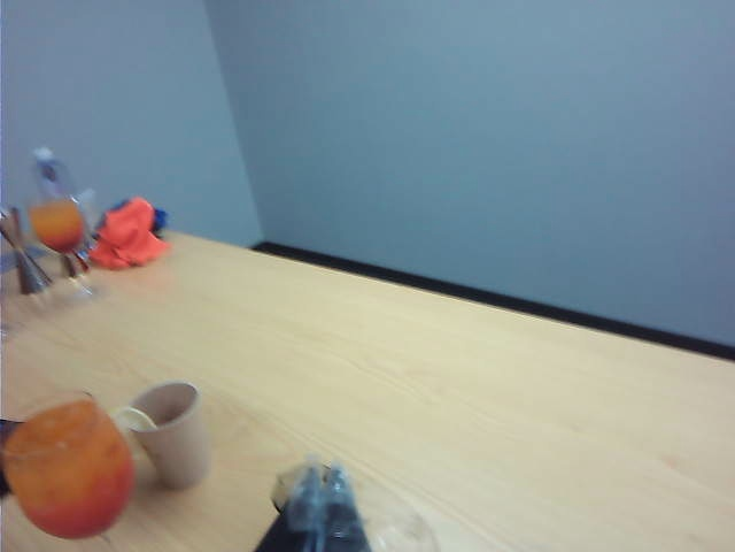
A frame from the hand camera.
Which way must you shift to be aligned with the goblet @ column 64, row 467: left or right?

left

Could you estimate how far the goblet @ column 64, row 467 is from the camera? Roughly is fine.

0.36 m

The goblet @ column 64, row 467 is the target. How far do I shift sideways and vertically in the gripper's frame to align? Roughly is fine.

0.21 m to the left, 0.22 m down

